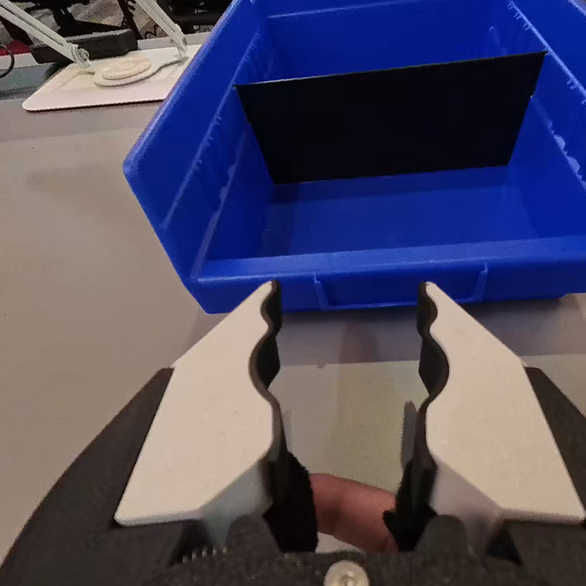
**Does the camera see pixel (424, 62) at a greater distance than pixel (219, 438)? Yes or no?**
Yes

**Does pixel (64, 402) appear deeper in the image than pixel (557, 486)? Yes or no?**
Yes

**how far away is pixel (260, 386) from the camera in this shot
Answer in cm. Use a full sentence.**
Measured from the camera, pixel (260, 386) is 8.9 centimetres away.

